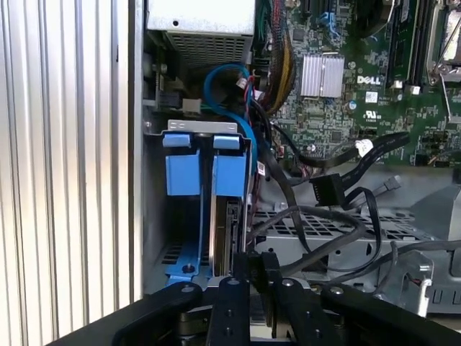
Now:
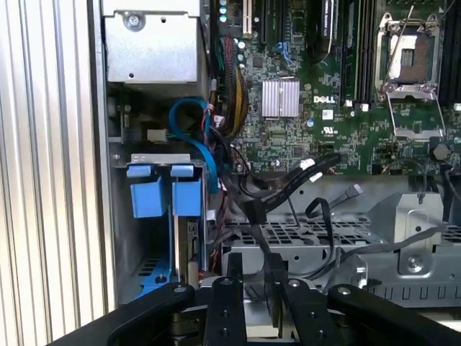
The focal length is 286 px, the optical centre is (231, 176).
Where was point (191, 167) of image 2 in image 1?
[236, 138]
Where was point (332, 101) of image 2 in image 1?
[377, 82]
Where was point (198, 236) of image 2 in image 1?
[238, 221]
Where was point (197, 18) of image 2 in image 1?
out of view
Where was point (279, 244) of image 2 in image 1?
[318, 236]
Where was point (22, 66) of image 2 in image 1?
[37, 29]
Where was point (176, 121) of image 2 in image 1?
[212, 92]
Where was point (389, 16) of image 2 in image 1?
out of view
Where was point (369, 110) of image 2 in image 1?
[419, 94]
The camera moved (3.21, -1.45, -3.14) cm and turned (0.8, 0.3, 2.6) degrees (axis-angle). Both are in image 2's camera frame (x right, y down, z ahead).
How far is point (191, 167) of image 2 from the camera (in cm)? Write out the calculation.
In image 1: (236, 138)
Lens distortion: small
Without the rotation = (236, 138) rotated by (-0.8, -0.3, -2.6) degrees = (233, 142)
Disparity in x = 233 − 191 = 42 px
Pixels from centre = 233 − 231 = 2 px
Depth = (focal length × move right − pixels from centre × move ahead) / disparity = (286 × 3.21 − 2 × (-3.14)) / 42 = (918.06 − (-6.28)) / 42 = 924.34 / 42 = 22.0 cm
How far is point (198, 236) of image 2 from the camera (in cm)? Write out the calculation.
In image 1: (238, 221)
Lens distortion: small
Without the rotation = (238, 221) rotated by (-0.8, -0.3, -2.6) degrees = (239, 225)
Disparity in x = 239 − 198 = 41 px
Pixels from centre = 239 − 231 = 8 px
Depth = (focal length × move right − pixels from centre × move ahead) / disparity = (286 × 3.21 − 8 × (-3.14)) / 41 = (918.06 − (-25.12)) / 41 = 943.18 / 41 = 23.0 cm
